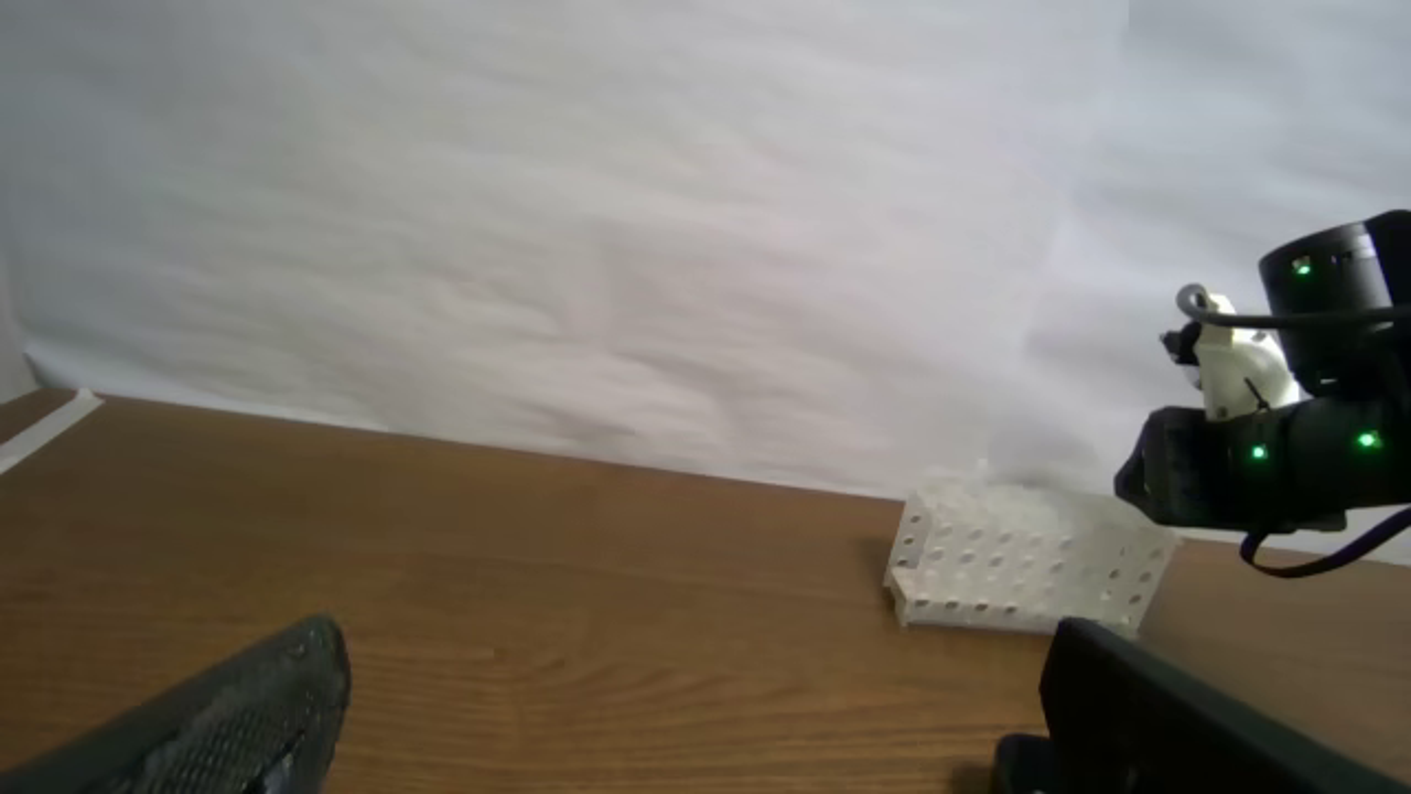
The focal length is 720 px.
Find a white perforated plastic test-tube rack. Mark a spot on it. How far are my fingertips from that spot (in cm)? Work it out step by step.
Where the fingertips would meet: pixel (693, 662), depth ≈ 9.7 cm
White perforated plastic test-tube rack: pixel (1017, 559), depth ≈ 49.6 cm
Forward = object depth − fingertip depth = 49.6 − 9.7 = 39.9 cm
Right of the fingertips ≈ 22.6 cm
Down from the fingertips ≈ 7.6 cm
Distance = √(forward² + right² + down²) = √(39.9² + 22.6² + 7.6²) = 46.5 cm
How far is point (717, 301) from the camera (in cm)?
61.0
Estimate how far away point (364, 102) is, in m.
0.55
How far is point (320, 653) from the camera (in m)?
0.09
